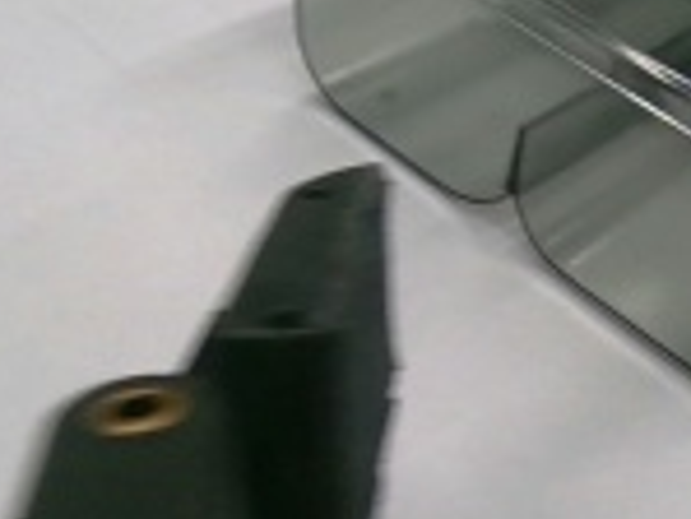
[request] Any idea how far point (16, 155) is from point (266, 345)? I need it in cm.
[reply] 13.7 cm
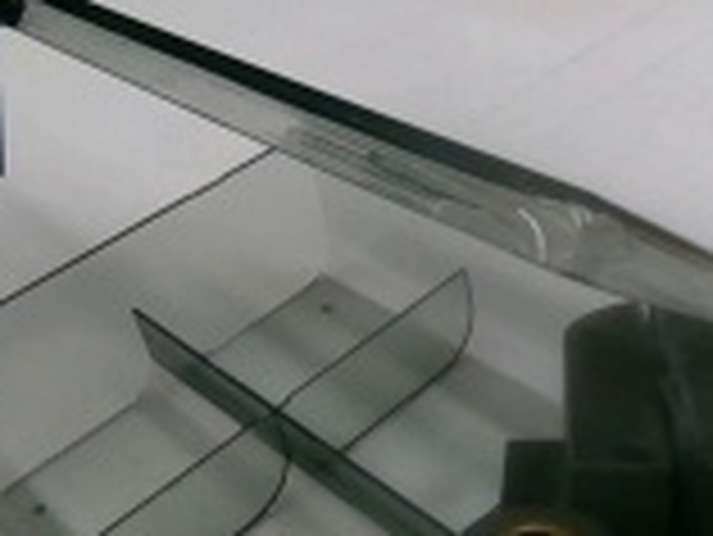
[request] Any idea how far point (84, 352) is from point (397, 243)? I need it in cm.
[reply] 8.0 cm
